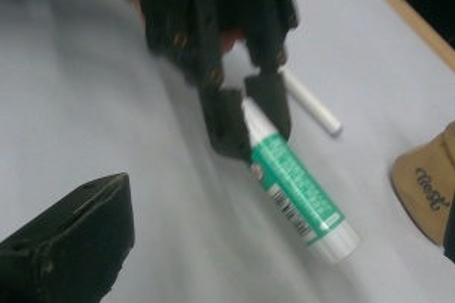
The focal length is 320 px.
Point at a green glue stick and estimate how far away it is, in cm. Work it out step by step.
Position in the image: (330, 238)
Edges: (250, 135), (345, 256)
Apparent size = √((345 − 250)² + (256 − 135)²) = 154 px
Real size ≈ 7.6 cm
Distance = focal length × real size ÷ apparent size = 320 × 7.6 ÷ 154 = 15.8 cm
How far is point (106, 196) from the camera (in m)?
0.075
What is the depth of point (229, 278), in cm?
18.7
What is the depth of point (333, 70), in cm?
33.8
